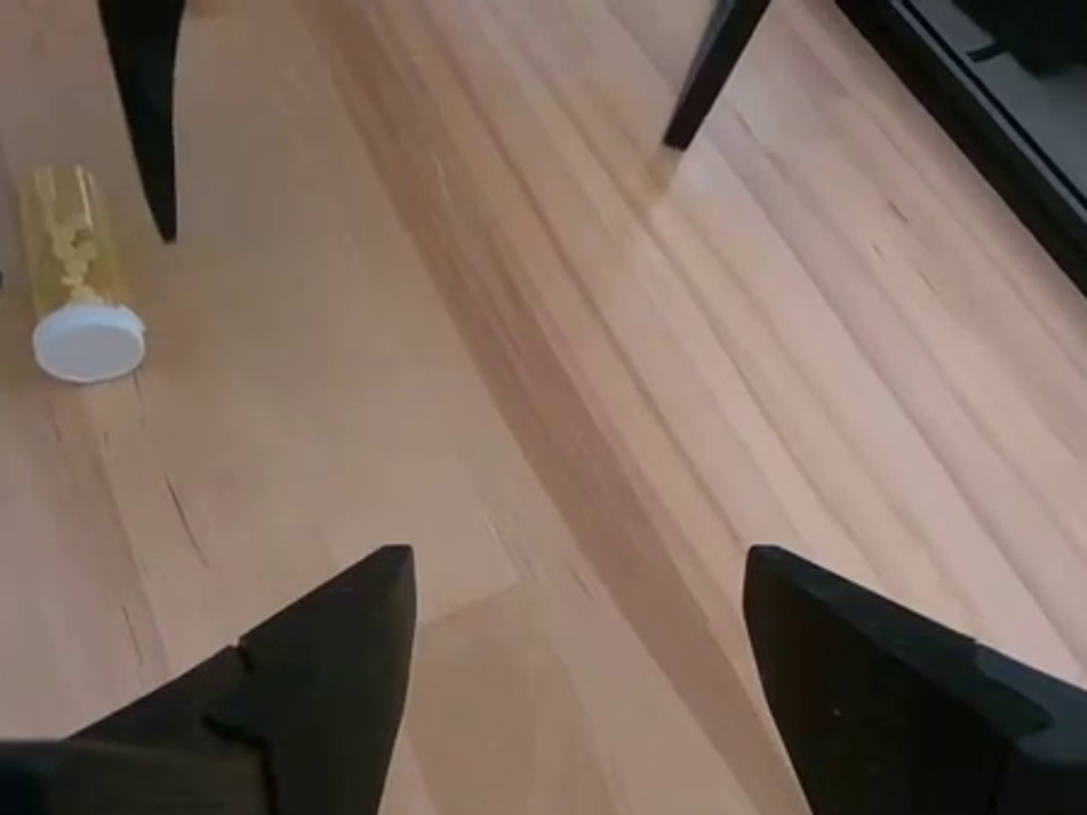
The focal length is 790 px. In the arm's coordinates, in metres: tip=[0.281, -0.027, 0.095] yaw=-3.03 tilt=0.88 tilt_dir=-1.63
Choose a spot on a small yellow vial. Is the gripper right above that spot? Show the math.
Small yellow vial: pixel (88, 339)
Going straight down, the gripper lands at: (467, 708)
Error right in the picture ≈ -0.109 m
Error up in the picture ≈ 0.086 m
Picture right, in the arm's axes = (cos(yaw), sin(yaw)) = (cos(-3.03), sin(-3.03)) = (-0.994, -0.111)
Picture up, in the arm's axes = (-sin(yaw), cos(yaw)) = (0.111, -0.994)
Move = error right × picture right + error up × picture up = -0.109 × (-0.994, -0.111) + 0.086 × (0.111, -0.994) = (0.118, -0.073) m
Goal = tip + move = (0.281, -0.027) + (0.118, -0.073) = (0.399, -0.100) m
Length of the move = √(0.118² + (-0.073)²) = 0.139 m
Lined up (within 0.02 m)? 0.139 ≥ 0.02, so no
